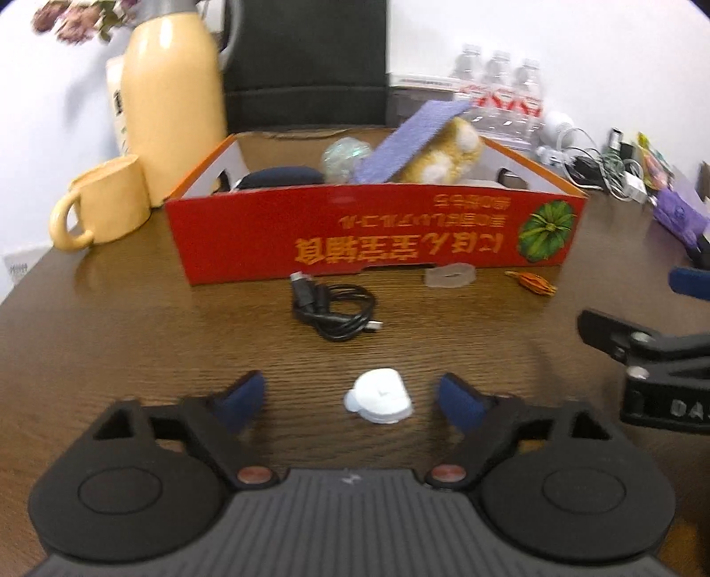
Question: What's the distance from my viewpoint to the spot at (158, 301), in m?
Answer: 0.214 m.

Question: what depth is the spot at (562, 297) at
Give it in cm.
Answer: 22.3 cm.

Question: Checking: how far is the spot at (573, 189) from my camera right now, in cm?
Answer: 22.9 cm.

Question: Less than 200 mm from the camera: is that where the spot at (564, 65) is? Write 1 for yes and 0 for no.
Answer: 0

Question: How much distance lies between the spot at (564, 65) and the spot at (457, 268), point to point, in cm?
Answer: 62.2 cm.

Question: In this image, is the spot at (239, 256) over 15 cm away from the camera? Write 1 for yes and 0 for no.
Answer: 1

